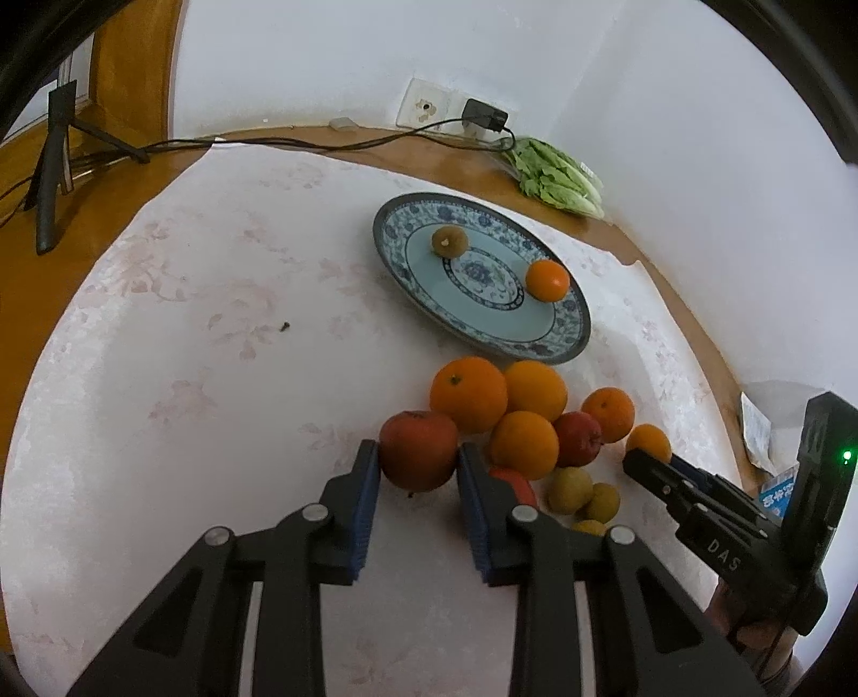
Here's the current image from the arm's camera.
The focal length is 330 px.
how wide the brownish-green round fruit @ x=448, y=241 is?
(1) 1.2 centimetres
(2) 2.5 centimetres
2
which is deeper the blue-patterned plate or the wall socket @ x=427, y=102
(1) the wall socket
(2) the blue-patterned plate
1
What's the depth of the red apple @ x=579, y=431 in this frame?
(1) 8.9 centimetres
(2) 15.0 centimetres
2
Distance of the red apple @ x=579, y=431 relative to the brownish-green round fruit @ x=448, y=241?
(1) 74.1 centimetres
(2) 43.1 centimetres
(3) 14.6 centimetres
(4) 25.1 centimetres
3
